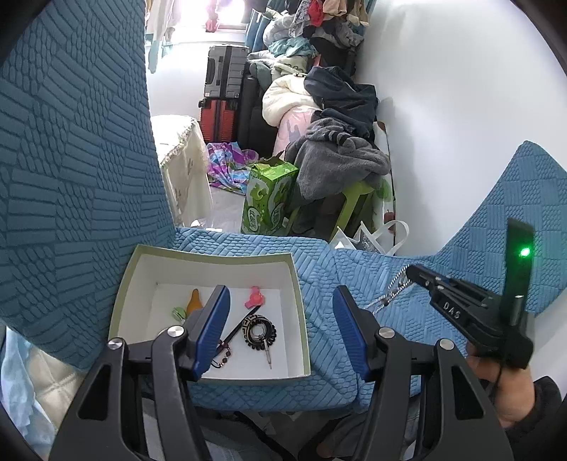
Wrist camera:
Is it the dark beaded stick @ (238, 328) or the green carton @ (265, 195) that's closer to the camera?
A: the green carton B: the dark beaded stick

B

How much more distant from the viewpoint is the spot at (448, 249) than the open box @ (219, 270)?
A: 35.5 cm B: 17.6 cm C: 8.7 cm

B

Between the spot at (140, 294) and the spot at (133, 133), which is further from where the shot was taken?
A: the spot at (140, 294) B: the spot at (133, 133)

A

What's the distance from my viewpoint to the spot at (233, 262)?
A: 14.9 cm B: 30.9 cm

B

